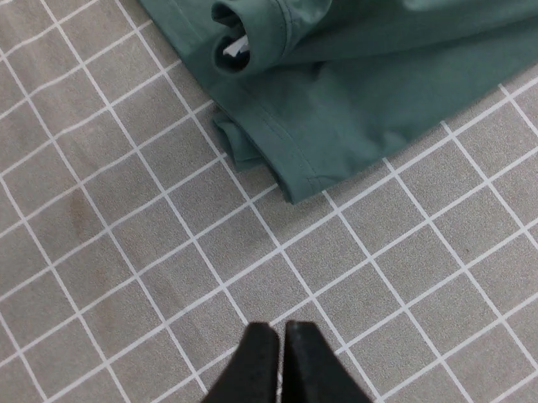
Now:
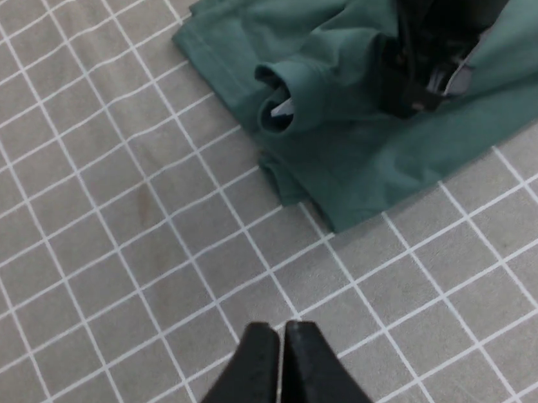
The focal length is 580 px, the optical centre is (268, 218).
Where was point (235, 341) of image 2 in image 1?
[189, 366]
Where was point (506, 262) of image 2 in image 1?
[468, 269]
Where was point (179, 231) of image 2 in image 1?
[121, 243]
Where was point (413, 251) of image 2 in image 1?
[374, 259]
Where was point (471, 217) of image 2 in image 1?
[432, 221]
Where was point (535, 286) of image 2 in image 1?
[497, 294]
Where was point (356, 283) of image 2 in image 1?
[315, 296]
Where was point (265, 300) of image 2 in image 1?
[218, 319]
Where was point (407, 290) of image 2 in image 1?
[368, 303]
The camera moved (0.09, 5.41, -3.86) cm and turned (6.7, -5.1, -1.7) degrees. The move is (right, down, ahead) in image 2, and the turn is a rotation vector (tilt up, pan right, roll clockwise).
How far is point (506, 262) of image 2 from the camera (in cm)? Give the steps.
In image 1: (468, 269)
Lens distortion: small
Without the rotation = (468, 269) rotated by (-6.7, 5.1, 1.7) degrees = (529, 349)
Shift in y = 349 - 262 = 87 px
Pixels from centre = 349 - 218 = 131 px
Depth = (focal length * move down - pixels from centre * move ahead) / shift = (580 * 5.41 - 131 * (-3.86)) / 87 = (3137.8 - (-505.66)) / 87 = 3643.46 / 87 = 41.9 cm
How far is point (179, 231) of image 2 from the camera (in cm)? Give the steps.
In image 1: (121, 243)
Lens distortion: small
Without the rotation = (121, 243) rotated by (-6.7, 5.1, 1.7) degrees = (172, 307)
Shift in y = 307 - 231 = 76 px
Pixels from centre = 307 - 218 = 89 px
Depth = (focal length * move down - pixels from centre * move ahead) / shift = (580 * 5.41 - 89 * (-3.86)) / 76 = (3137.8 - (-343.54)) / 76 = 3481.34 / 76 = 45.8 cm
